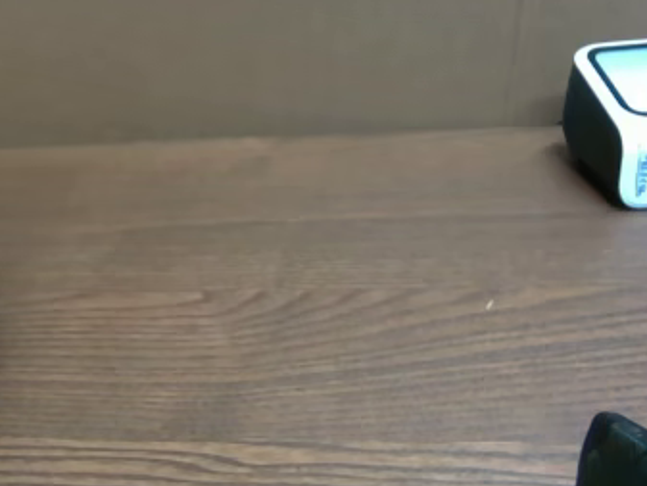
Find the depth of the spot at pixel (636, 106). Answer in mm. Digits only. 477
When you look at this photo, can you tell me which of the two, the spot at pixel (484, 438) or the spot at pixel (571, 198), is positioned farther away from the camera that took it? spot at pixel (571, 198)
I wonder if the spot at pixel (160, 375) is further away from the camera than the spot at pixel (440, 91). No.
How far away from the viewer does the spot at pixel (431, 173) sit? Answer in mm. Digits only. 543
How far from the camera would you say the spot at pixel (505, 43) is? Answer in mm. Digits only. 588
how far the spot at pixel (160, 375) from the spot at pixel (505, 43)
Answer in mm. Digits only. 438
